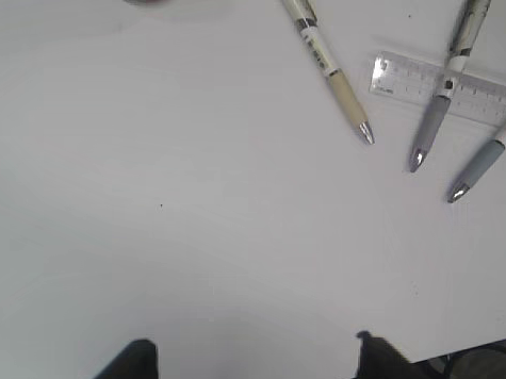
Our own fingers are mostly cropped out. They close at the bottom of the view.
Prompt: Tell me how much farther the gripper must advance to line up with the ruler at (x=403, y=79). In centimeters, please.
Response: The ruler at (x=403, y=79) lies ahead of the gripper tips, along the gripper axis, by 28.4 centimeters.

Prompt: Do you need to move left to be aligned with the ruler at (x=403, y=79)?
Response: no

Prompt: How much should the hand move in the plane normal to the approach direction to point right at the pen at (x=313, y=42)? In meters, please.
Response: Aligning the claw with the pen at (x=313, y=42) in gripper coordinates takes 0.038 meters to the right and 0.069 meters up.

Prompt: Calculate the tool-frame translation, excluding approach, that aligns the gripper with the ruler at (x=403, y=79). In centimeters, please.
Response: Aligning the claw with the ruler at (x=403, y=79) in the gripper's own frame takes 10.3 centimeters to the right and 4.5 centimeters up.

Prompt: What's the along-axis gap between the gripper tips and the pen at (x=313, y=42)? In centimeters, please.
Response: Ignoring sideways offset, the pen at (x=313, y=42) is ahead of the fingertips along the gripper's pointing direction by 27.1 centimeters.

